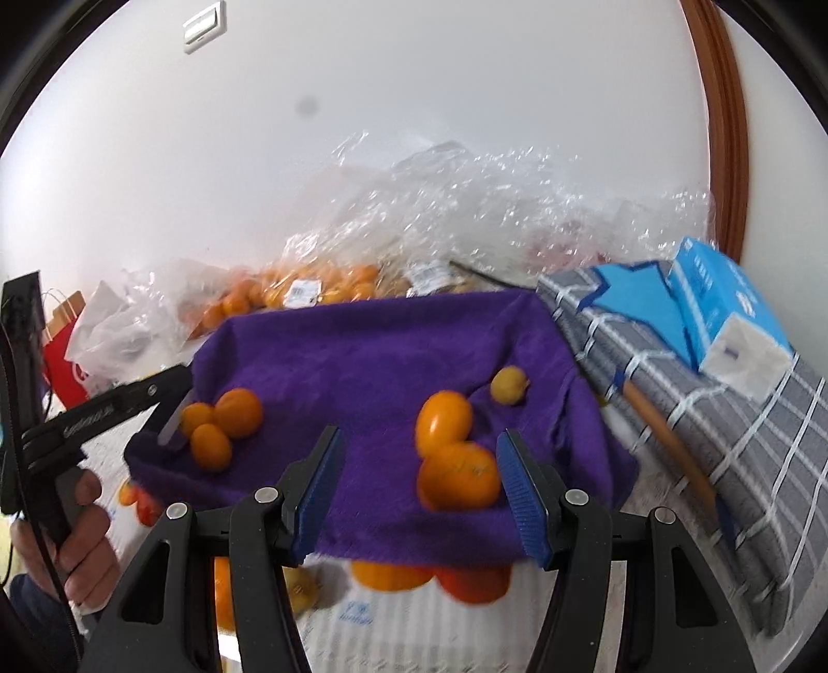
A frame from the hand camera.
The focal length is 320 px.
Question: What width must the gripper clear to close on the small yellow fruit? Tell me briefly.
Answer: About 1.1 in across.

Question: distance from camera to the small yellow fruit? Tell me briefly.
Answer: 7.9 in, roughly.

